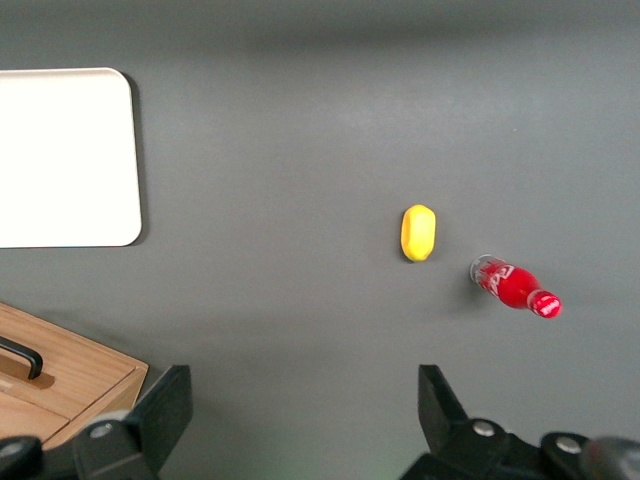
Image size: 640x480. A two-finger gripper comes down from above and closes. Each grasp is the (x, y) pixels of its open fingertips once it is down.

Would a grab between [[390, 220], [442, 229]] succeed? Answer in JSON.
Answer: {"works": true}

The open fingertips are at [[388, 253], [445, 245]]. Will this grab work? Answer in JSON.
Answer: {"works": true}

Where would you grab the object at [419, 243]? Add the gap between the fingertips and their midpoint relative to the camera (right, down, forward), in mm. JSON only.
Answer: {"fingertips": [[394, 232], [437, 233]], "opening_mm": 67, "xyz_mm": [139, -12, 588]}

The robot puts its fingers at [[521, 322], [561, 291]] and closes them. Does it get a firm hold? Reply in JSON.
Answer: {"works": true}

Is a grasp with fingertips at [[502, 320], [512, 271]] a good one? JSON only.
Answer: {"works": false, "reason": "misses"}

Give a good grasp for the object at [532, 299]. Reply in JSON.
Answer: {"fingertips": [[528, 323], [538, 275]]}

